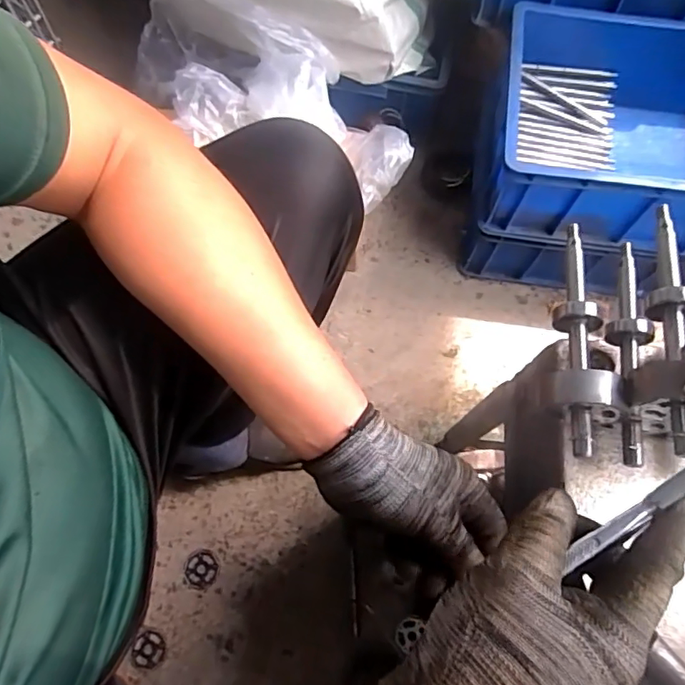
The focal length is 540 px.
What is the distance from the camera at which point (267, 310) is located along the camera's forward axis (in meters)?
0.352

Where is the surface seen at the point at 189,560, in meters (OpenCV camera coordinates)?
(-0.216, 0.307, 0.755)

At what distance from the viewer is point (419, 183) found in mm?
963

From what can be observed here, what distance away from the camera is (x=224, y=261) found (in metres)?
0.346

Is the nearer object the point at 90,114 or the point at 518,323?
the point at 90,114

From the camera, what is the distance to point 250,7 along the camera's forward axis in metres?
0.787

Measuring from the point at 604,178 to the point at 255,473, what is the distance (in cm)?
61.4

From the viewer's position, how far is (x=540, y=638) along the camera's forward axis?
0.228m

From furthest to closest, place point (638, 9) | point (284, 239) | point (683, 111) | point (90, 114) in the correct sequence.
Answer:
point (683, 111)
point (638, 9)
point (284, 239)
point (90, 114)

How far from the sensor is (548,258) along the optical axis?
2.876 feet

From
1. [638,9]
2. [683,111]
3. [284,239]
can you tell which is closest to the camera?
[284,239]

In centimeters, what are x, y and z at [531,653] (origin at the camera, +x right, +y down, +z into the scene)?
(8.0, 13.1, 22.6)

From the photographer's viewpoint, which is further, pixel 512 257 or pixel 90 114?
pixel 512 257

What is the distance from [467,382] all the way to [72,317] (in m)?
0.598

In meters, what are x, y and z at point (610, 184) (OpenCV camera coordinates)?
(0.329, -0.194, 0.656)

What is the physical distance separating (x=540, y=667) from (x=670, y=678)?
16.0cm

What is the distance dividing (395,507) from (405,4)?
0.803m

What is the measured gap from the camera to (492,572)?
0.247 metres

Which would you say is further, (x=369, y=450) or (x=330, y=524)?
(x=330, y=524)

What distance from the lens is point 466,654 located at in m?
0.233

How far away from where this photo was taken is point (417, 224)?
945 mm

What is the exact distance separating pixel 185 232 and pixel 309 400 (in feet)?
0.431

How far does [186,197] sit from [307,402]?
5.91 inches
